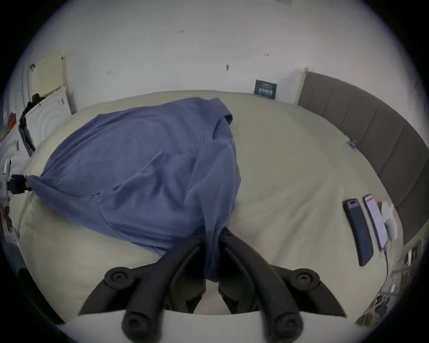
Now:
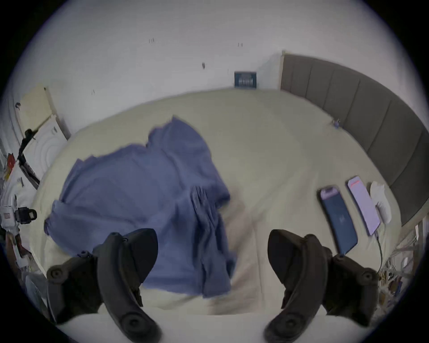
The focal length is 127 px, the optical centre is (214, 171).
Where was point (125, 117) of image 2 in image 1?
[138, 101]
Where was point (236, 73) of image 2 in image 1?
[257, 81]
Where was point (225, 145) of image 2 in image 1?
[255, 142]
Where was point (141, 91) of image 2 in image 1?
[159, 80]
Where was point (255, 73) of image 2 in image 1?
[275, 85]
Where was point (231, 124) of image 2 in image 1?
[258, 125]
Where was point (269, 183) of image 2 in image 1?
[303, 187]
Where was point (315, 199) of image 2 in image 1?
[342, 209]
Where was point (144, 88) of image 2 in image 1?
[163, 78]
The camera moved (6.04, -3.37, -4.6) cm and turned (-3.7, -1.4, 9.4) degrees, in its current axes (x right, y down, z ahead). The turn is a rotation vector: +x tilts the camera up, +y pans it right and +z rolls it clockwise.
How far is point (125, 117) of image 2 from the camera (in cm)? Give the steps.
Match in image 1: (138, 101)
Lens distortion: too large to triangulate
Depth by eye ~ 62.5 cm
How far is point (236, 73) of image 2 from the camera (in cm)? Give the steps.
Match in image 1: (257, 81)
Lens distortion: too large to triangulate
Depth by eye ~ 75.2 cm
